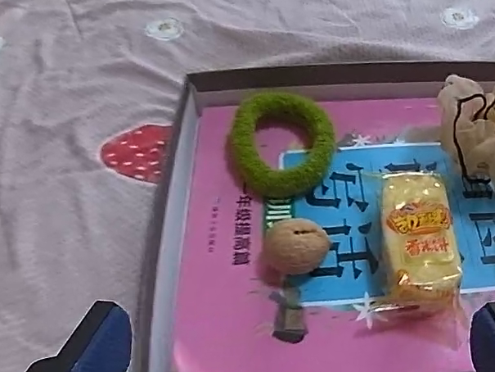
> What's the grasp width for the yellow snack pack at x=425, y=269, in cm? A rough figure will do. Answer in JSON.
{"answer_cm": 4}
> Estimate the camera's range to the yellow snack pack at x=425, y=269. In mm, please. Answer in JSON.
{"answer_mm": 250}
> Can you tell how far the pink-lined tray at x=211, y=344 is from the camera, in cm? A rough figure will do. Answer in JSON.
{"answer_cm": 25}
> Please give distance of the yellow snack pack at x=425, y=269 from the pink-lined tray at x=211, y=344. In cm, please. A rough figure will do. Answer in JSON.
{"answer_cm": 12}
